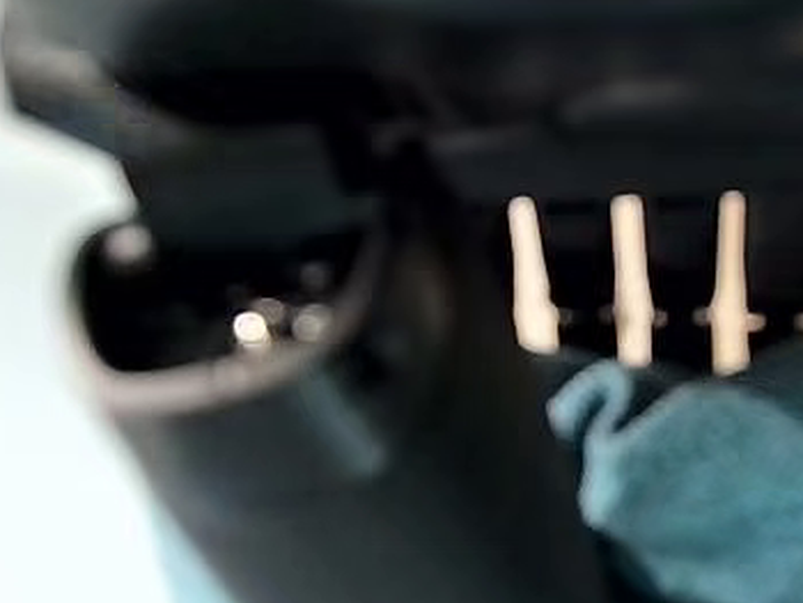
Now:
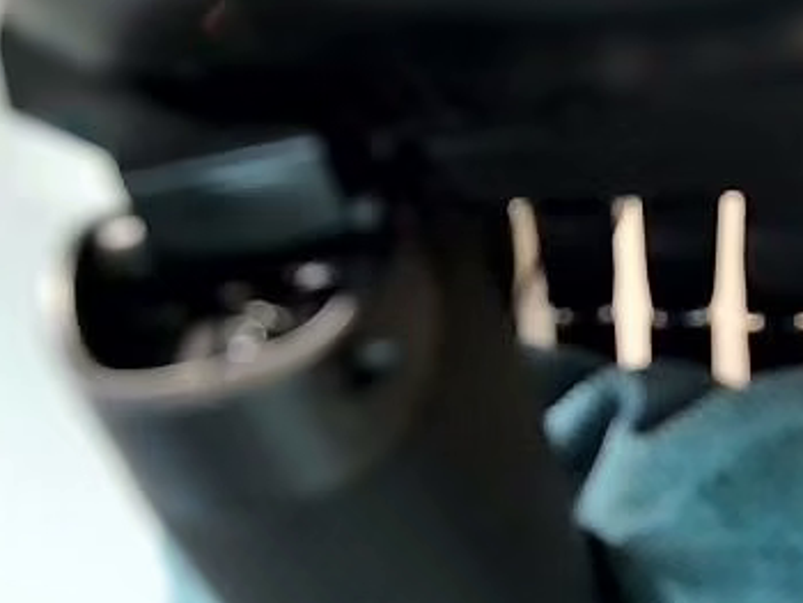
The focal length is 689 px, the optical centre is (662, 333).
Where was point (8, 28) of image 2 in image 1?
on the gripper
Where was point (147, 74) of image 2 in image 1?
on the gripper
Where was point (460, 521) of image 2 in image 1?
on the gripper
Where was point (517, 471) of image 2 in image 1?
on the gripper
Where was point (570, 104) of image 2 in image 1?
on the gripper
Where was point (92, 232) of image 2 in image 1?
on the gripper
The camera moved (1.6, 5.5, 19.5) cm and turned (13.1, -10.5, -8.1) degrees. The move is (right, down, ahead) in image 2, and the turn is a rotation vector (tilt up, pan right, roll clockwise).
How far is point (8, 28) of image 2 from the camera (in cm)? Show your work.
Same point in image 1: it moves with the camera, so can't triangulate
Estimated depth ≈ 5.2 cm
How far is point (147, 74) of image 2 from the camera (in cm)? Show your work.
Same point in image 1: it moves with the camera, so can't triangulate
Estimated depth ≈ 5.2 cm
